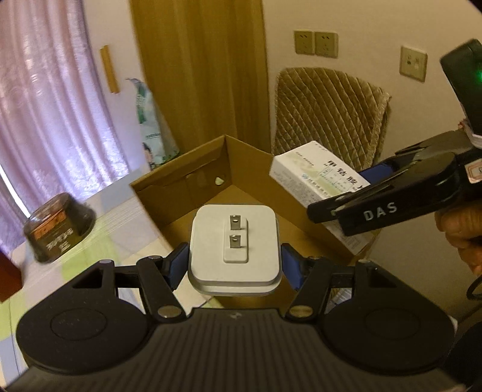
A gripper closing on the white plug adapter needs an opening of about 55 mm.
